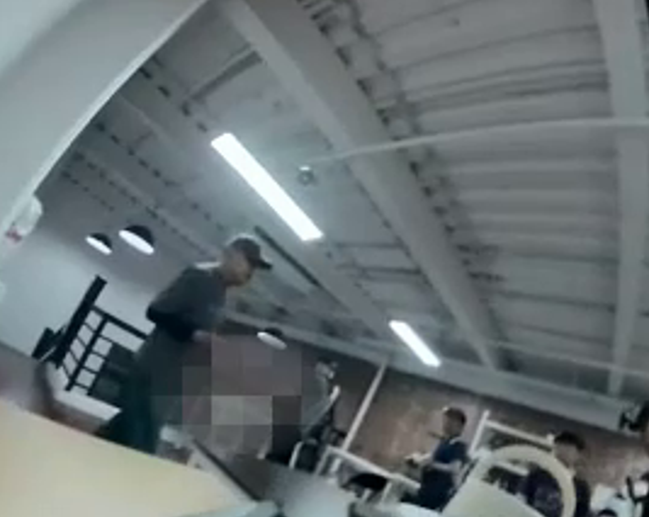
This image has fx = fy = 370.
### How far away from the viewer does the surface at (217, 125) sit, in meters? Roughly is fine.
Somewhere near 3.28 meters.

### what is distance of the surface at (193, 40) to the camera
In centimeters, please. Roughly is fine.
246 centimeters from the camera.

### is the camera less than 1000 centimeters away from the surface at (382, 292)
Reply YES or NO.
YES

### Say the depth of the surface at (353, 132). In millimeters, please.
I'd estimate 2231 millimeters.

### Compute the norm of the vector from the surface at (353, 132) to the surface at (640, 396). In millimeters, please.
Roughly 4134 millimeters.

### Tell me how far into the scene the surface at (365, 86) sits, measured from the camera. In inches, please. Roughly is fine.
I'd estimate 89 inches.

